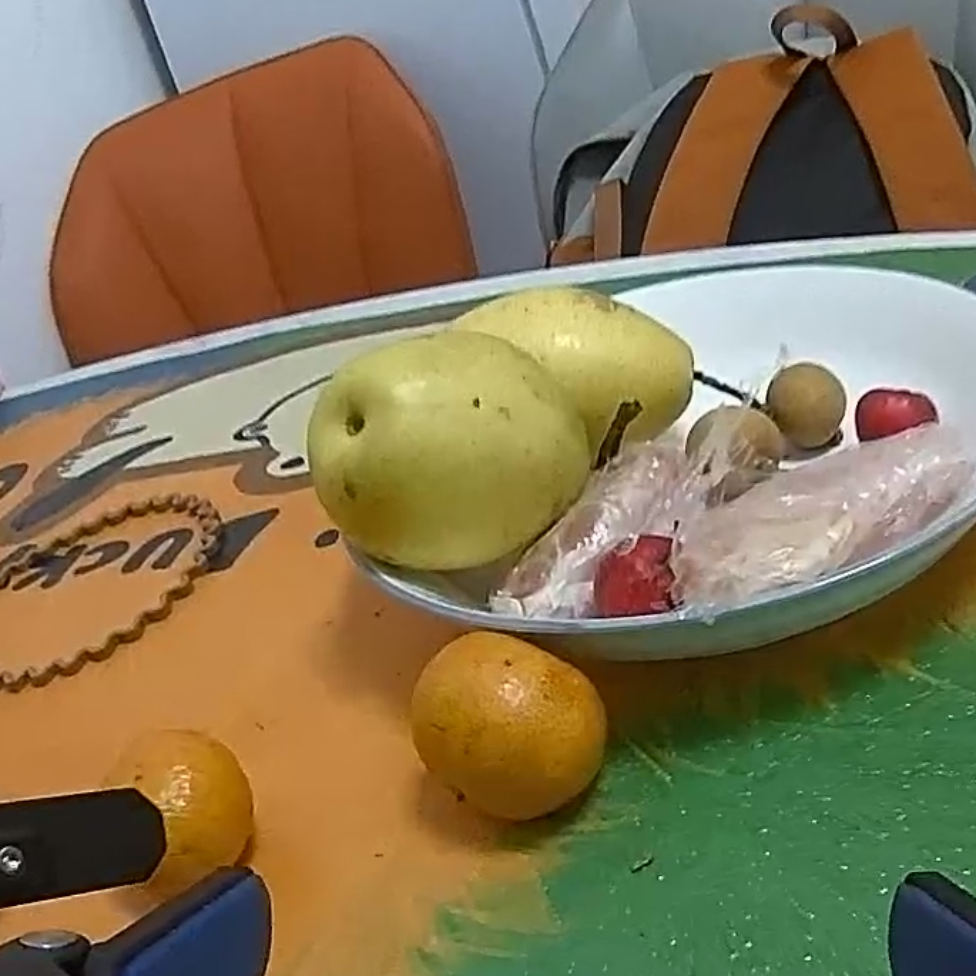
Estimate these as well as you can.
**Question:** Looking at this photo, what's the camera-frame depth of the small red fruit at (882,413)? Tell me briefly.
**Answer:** Depth: 29.3 cm.

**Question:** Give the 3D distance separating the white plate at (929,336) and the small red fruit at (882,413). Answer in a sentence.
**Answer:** I'd say 5.0 cm.

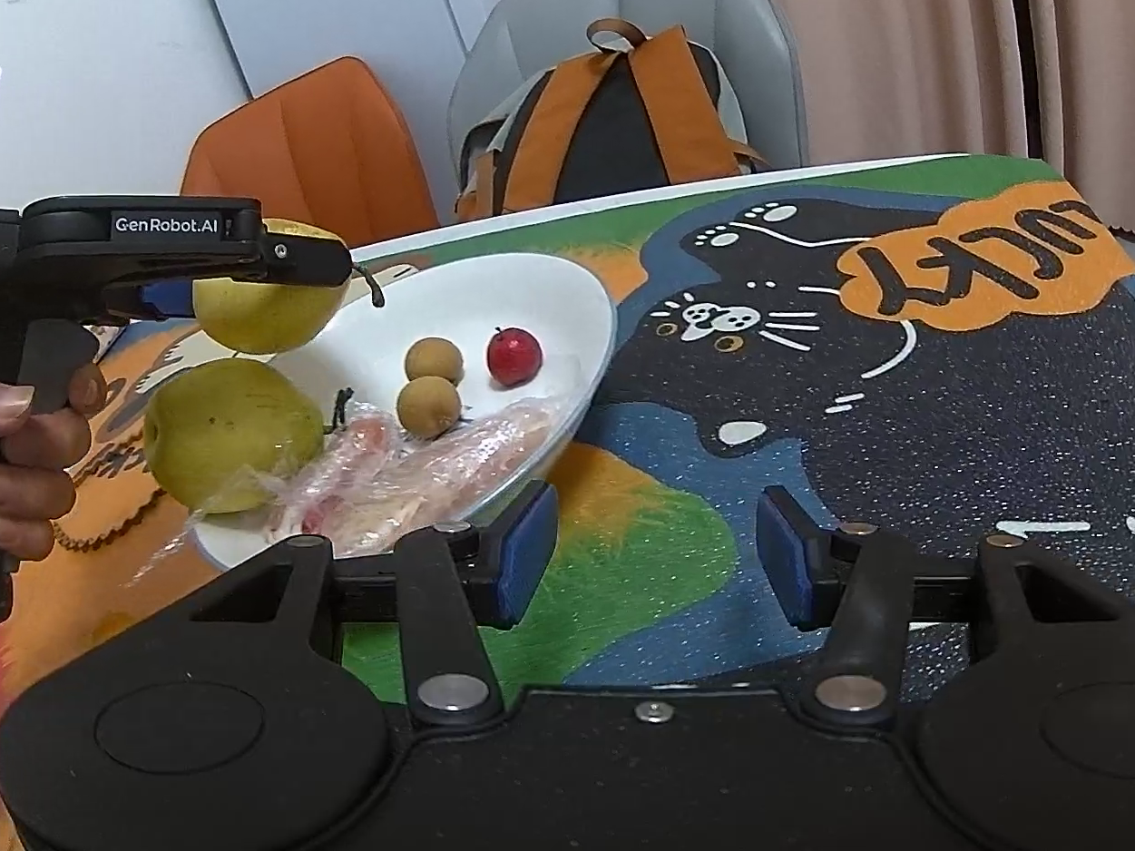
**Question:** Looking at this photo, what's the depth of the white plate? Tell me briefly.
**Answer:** Depth: 34.1 cm.

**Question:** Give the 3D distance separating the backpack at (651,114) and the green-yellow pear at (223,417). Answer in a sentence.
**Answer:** I'd say 55.9 cm.

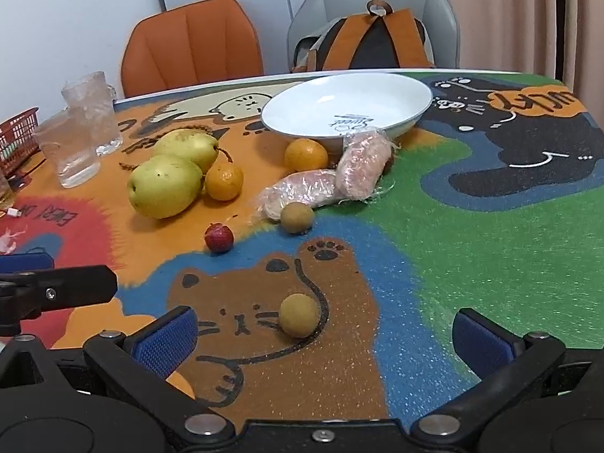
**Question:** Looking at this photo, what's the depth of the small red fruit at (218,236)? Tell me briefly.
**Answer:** Depth: 32.8 cm.

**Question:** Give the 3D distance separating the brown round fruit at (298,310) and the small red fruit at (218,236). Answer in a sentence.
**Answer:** I'd say 11.7 cm.

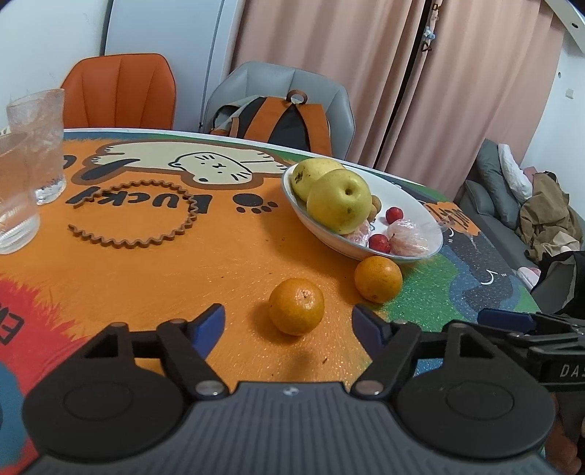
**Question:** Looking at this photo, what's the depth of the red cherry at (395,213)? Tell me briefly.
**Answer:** Depth: 34.0 cm.

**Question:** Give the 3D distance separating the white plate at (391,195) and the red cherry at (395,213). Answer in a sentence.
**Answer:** I'd say 5.1 cm.

